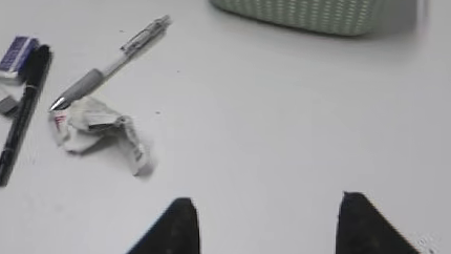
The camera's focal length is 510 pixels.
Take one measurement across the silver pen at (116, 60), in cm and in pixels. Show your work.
Physical size ≈ 13.7 cm
Edges: (55, 110), (169, 18)
Size in pixels = sqrt((169 - 55)^2 + (110 - 18)^2) = 146 px
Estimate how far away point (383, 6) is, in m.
0.456
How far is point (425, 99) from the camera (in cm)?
44.9
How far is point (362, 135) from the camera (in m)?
0.422
